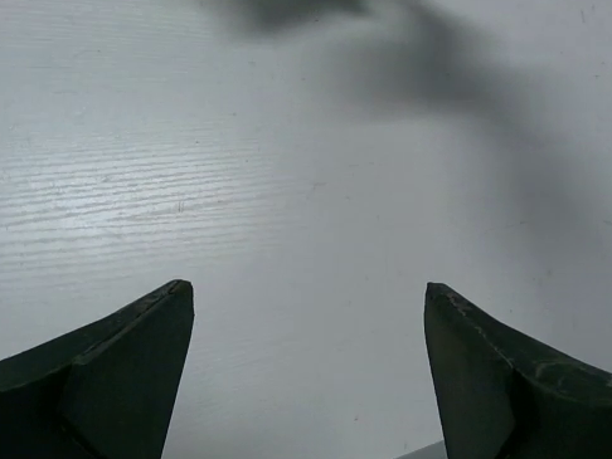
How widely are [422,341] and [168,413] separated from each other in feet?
0.929

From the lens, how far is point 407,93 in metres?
0.416

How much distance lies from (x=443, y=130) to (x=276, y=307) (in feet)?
0.703

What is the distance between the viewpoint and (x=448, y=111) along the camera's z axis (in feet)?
1.410

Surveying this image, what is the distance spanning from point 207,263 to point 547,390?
0.280 metres

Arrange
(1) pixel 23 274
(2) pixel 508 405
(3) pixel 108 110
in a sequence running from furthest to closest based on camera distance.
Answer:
1. (3) pixel 108 110
2. (1) pixel 23 274
3. (2) pixel 508 405

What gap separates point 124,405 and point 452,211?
1.162 feet

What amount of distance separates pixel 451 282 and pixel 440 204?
65 millimetres

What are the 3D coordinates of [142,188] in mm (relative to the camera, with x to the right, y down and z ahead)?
(-105, -27, 322)

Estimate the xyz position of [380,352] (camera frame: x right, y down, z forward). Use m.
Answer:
(0.056, 0.092, 0.365)

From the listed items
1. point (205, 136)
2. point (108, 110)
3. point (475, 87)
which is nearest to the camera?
point (108, 110)

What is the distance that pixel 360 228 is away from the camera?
377 millimetres

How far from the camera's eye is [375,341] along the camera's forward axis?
1.196 feet

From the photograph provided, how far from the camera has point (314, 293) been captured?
1.159ft

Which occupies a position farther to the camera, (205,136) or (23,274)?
(205,136)

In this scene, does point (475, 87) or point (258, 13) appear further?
point (475, 87)

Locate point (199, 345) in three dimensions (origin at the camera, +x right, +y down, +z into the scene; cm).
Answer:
(-6.8, 7.4, 31.8)

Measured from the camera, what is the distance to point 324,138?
379mm

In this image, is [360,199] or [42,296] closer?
[42,296]

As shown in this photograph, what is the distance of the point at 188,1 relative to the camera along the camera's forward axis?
1.169 ft

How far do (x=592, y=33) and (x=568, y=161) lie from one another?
16.6 cm

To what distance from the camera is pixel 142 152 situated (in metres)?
0.326

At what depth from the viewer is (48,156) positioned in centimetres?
30.5
